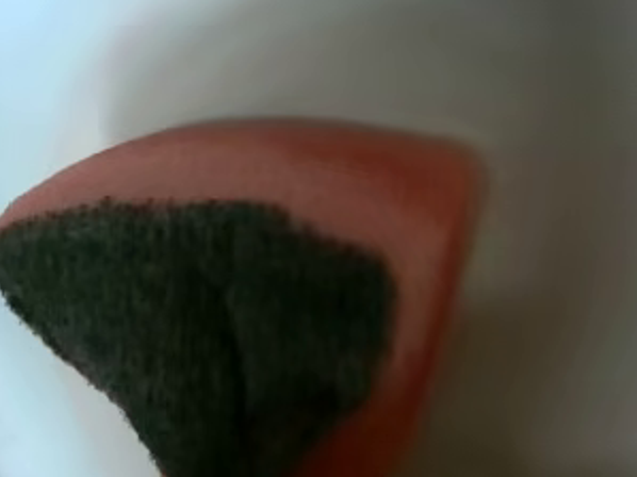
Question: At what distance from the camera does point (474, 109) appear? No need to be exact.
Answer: around 9 cm

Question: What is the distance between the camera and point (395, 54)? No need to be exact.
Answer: around 9 cm

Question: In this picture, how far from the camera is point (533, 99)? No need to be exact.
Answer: around 8 cm

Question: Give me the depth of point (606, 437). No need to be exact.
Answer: around 9 cm

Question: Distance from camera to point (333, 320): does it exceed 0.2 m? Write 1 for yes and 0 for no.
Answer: 0

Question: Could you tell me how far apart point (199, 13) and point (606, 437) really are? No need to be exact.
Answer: around 8 cm

